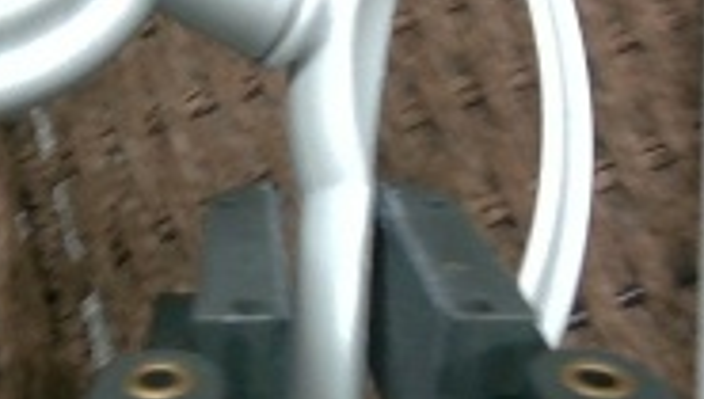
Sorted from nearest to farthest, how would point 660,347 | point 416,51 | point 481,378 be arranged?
point 481,378
point 660,347
point 416,51

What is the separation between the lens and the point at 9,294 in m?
0.14

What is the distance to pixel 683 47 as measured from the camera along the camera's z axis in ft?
0.62

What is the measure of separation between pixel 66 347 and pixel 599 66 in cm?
13.2

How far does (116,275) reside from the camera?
0.18 metres

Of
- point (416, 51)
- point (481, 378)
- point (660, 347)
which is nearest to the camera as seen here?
point (481, 378)

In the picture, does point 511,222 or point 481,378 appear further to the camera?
point 511,222

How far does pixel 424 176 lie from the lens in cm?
18.3

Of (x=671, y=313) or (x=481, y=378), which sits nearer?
(x=481, y=378)

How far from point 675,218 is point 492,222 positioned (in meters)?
0.04

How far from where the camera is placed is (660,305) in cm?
17.1

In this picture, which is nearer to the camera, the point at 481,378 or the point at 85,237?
the point at 481,378

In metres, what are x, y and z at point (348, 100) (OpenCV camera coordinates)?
(-0.001, -0.012, 0.100)

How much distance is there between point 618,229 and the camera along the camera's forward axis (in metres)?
0.18

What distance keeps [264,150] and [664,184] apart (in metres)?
0.09

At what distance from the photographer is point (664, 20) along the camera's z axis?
0.19 m

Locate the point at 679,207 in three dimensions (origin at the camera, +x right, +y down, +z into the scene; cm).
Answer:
(6.6, 0.2, 17.7)

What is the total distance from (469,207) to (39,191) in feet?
0.32

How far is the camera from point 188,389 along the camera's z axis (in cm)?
6.9

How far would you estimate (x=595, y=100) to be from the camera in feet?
0.61

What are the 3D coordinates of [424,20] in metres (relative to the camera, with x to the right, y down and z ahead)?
(0.016, -0.042, 0.196)
